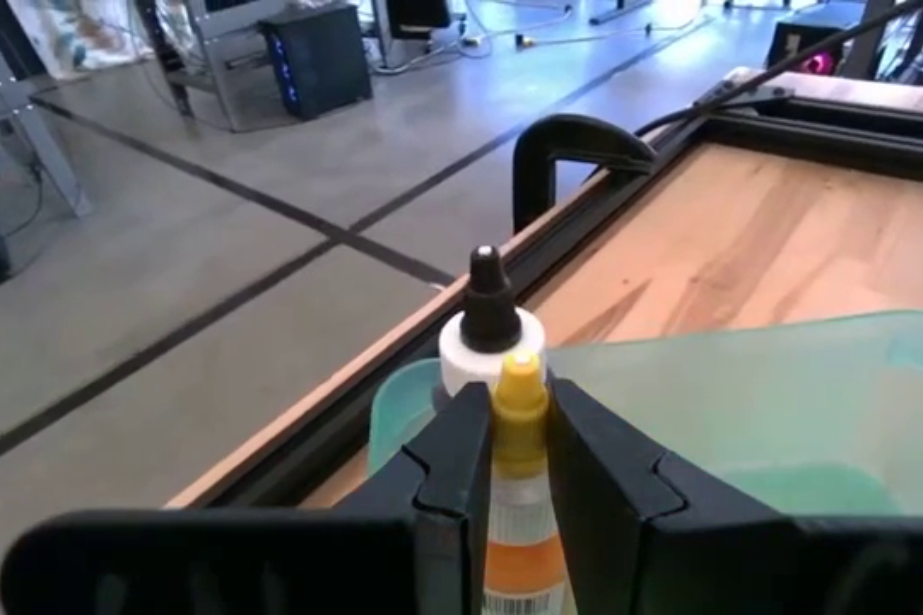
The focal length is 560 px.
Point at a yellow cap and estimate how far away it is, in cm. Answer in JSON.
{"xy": [520, 395], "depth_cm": 9.6}
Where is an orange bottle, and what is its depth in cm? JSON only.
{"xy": [523, 569], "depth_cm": 10.9}
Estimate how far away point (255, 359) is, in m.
1.512
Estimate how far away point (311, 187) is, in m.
2.310
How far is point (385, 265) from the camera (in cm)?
180.5
